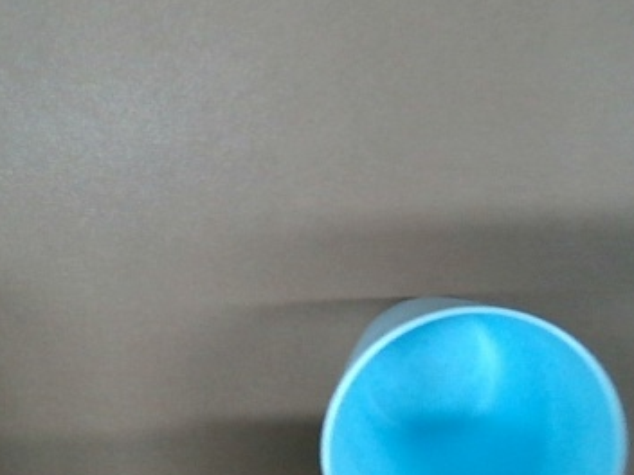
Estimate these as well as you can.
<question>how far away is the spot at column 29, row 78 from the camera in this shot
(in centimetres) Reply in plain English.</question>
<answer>Estimated at 25.3 cm.</answer>
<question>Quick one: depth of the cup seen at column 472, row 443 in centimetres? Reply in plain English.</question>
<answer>Somewhere near 24.8 cm.</answer>
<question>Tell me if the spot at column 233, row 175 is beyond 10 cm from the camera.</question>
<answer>Yes</answer>
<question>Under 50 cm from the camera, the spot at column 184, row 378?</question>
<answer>Yes</answer>
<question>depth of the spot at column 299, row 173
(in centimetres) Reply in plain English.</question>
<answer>It's about 25.5 cm away.</answer>
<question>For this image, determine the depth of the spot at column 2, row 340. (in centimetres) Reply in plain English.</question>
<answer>I'd estimate 26.0 cm.</answer>
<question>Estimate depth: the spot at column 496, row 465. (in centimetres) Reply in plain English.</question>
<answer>Maybe 23.1 cm.</answer>
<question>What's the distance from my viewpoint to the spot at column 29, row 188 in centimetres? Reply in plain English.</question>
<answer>Close to 25.6 cm.</answer>
